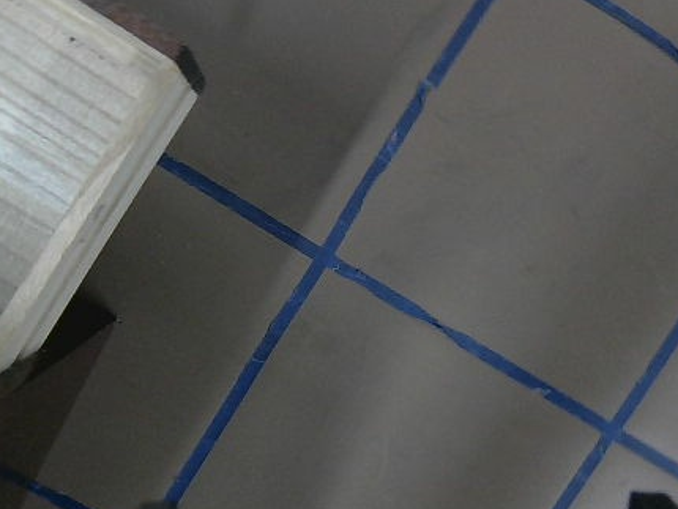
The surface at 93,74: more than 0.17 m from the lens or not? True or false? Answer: True
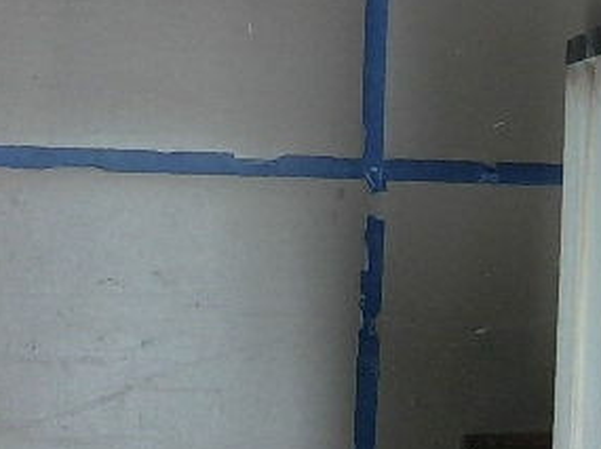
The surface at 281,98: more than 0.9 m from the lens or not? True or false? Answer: False
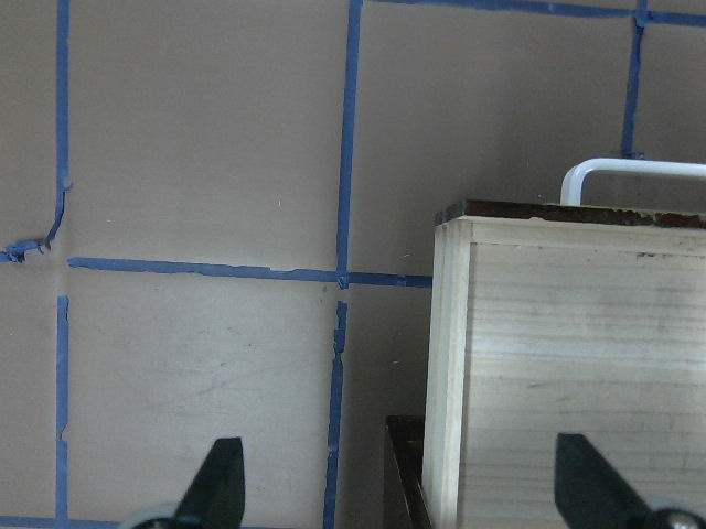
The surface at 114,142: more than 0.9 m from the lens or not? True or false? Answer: False
